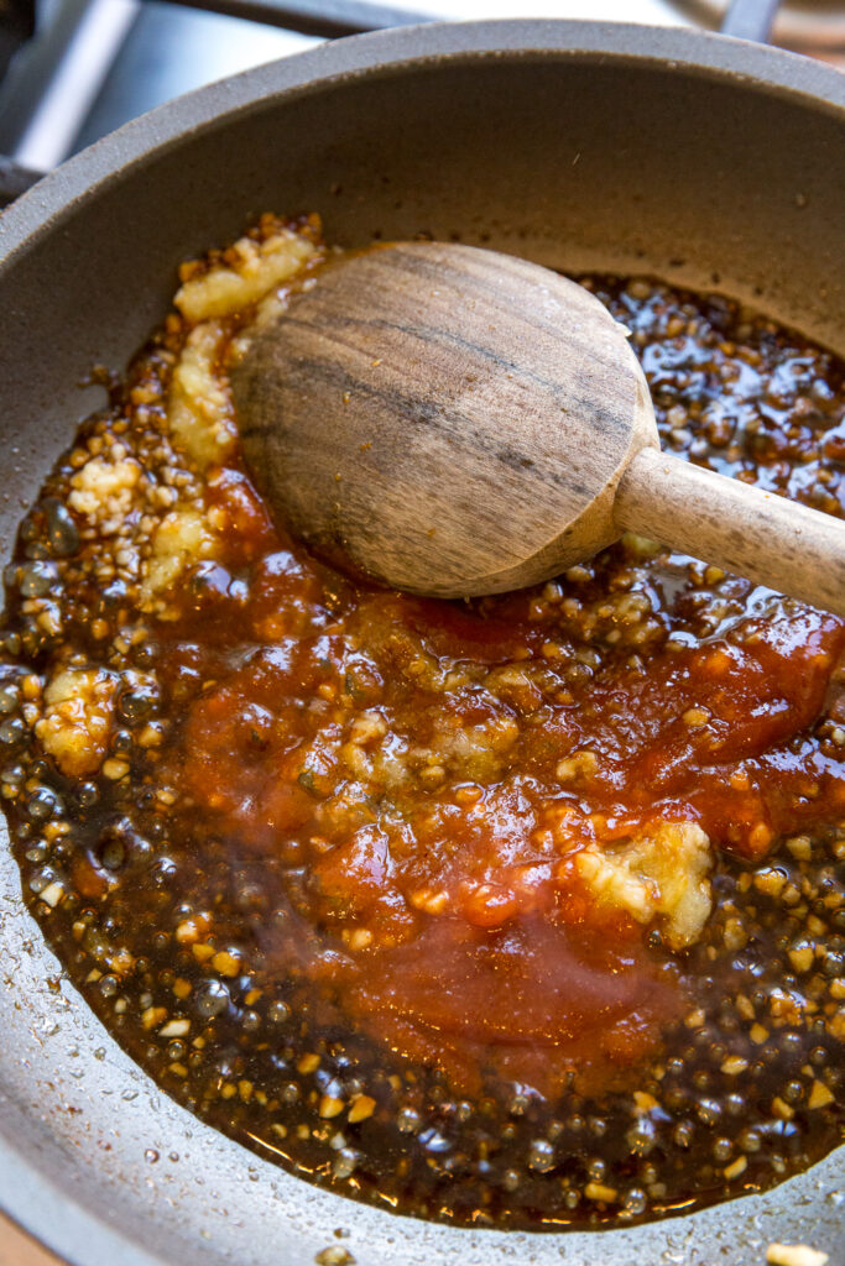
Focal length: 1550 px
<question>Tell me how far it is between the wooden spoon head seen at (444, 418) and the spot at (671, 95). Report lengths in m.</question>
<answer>0.070 m</answer>
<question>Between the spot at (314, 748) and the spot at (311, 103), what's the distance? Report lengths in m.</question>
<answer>0.105 m</answer>
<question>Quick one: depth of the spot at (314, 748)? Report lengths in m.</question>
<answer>0.234 m</answer>
